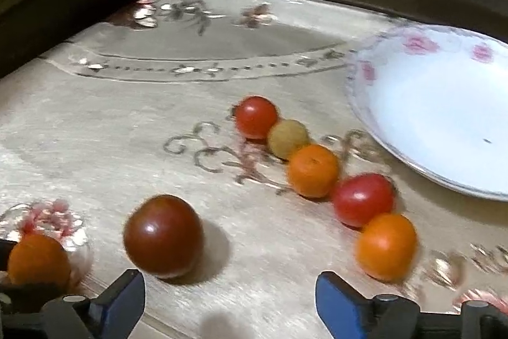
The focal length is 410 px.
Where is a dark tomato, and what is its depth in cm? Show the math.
Position in the image: (162, 236)
Endpoints: (136, 209), (194, 267)
Size in pixels = √((194 − 136)² + (267 − 209)²) = 82 px
True size ≈ 4.1 cm
Distance from the camera = focal length × true size / size in pixels = 410 × 4.1 / 82 = 20.5 cm
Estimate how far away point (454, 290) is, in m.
0.187
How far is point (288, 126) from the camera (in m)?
0.250
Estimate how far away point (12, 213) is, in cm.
24.1
